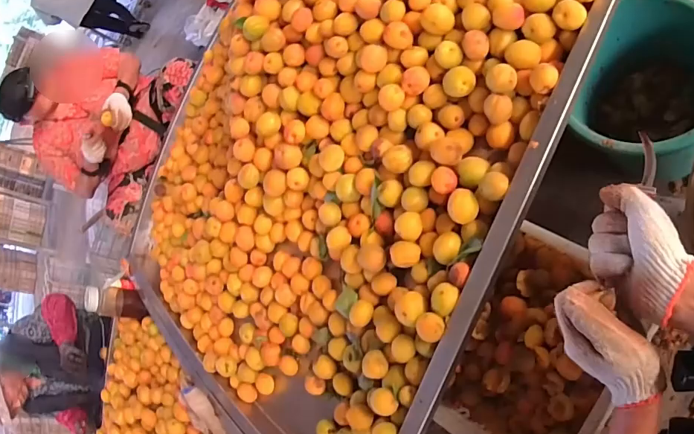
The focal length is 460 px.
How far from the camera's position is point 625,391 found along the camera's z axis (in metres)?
0.31

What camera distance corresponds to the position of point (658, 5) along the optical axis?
0.57m

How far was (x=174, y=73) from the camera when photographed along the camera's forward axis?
127.9cm

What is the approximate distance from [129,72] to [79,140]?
0.836 feet

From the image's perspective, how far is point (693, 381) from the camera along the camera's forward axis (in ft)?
0.88

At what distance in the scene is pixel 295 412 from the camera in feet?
2.31

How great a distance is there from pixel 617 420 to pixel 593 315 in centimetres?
10.9

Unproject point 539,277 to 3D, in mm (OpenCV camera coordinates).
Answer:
(283, 90, 629)

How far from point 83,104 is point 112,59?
17.3 cm

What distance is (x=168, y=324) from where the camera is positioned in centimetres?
93.4

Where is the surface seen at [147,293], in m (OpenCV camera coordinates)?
(-0.501, 0.170, 1.035)

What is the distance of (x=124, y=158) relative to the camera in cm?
137.9

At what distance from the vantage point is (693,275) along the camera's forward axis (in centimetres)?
27.1

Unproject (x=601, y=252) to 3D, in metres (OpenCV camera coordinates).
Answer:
(0.211, 0.028, 0.338)

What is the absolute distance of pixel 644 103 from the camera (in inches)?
28.29

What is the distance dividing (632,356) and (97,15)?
5.58m
